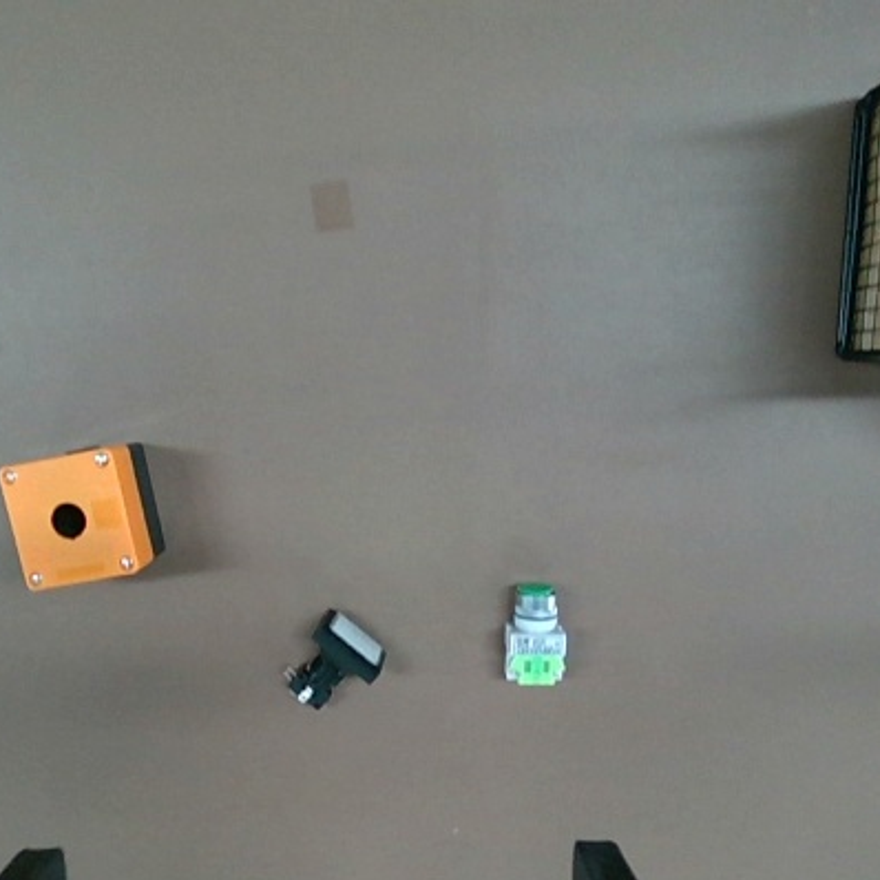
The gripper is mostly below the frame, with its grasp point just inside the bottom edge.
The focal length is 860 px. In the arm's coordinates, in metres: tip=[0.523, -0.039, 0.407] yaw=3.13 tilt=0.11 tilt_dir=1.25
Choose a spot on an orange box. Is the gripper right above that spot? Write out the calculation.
Orange box: at (87, 525)
Going straight down, the gripper lands at: (385, 515)
Error right in the picture ~ -0.176 m
Error up in the picture ~ 0.007 m
Picture right, in the arm's axes = (cos(yaw), sin(yaw)) = (cos(3.13), sin(3.13)) = (-1.000, 0.012)
Picture up, in the arm's axes = (-sin(yaw), cos(yaw)) = (-0.012, -1.000)
Move = error right * picture right + error up * picture up = -0.176 * (-1.000, 0.012) + 0.007 * (-0.012, -1.000) = (0.176, -0.009) m
Target = tip + move = (0.523, -0.039) + (0.176, -0.009) = (0.699, -0.048) m
Length of the move = sqrt(0.176**2 + (-0.009)**2) = 0.176 m
Lined up (within 0.02 m)? 0.176 >= 0.02, so no
